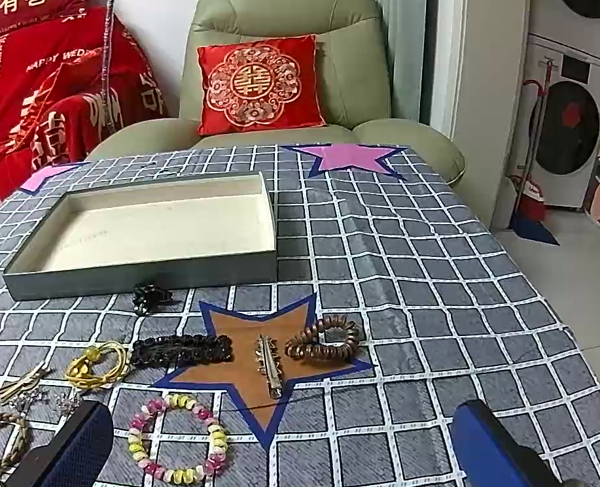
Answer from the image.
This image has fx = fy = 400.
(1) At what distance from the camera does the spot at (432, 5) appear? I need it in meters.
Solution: Somewhere near 1.284 m.
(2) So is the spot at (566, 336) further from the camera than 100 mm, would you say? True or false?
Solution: True
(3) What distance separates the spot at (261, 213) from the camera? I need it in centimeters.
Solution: 50.6 cm from the camera.
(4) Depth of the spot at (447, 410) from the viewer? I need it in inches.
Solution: I'd say 10.1 in.
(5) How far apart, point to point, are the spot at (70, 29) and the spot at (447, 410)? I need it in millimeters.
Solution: approx 1965 mm
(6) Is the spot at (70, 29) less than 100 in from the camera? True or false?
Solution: True
